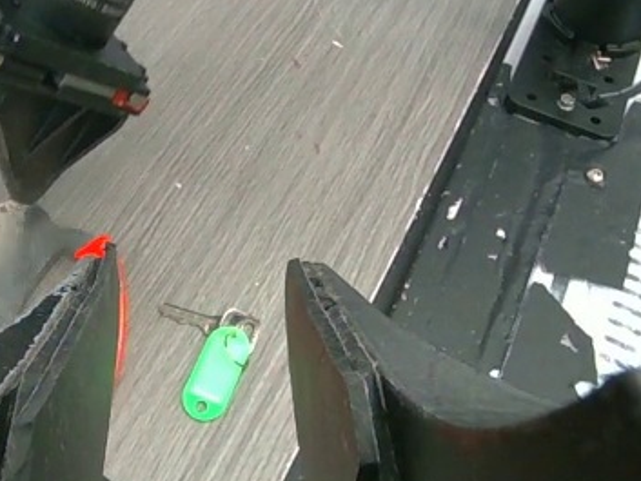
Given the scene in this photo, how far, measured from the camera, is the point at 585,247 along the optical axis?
1.367 ft

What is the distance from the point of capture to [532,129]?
461mm

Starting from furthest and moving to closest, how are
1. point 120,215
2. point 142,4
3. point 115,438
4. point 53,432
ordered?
point 142,4 → point 120,215 → point 115,438 → point 53,432

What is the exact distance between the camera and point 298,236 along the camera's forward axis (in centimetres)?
40.0

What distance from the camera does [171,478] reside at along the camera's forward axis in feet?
1.065

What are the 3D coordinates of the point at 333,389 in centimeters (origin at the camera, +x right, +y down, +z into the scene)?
(0.1, 2.0, 9.8)

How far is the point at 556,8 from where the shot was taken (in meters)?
0.491

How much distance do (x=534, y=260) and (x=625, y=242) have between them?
55 millimetres

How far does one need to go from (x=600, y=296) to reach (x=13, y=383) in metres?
0.370

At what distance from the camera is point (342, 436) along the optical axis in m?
0.094

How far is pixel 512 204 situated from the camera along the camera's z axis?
42.8 cm

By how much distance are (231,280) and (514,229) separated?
0.533ft

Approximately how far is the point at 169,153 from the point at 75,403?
0.334m

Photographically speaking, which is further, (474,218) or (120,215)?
(474,218)

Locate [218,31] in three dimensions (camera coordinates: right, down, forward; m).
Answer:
(-0.069, -0.143, 0.476)

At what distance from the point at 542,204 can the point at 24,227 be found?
0.956ft

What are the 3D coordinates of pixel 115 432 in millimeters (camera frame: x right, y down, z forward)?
(-96, 90, 331)

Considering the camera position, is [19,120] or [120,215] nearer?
[19,120]

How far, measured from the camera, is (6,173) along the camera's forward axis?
0.328m

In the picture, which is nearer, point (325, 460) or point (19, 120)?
point (325, 460)

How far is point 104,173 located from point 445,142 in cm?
20.8

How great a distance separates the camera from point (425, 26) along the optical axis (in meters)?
0.502

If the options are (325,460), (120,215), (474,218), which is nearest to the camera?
(325,460)
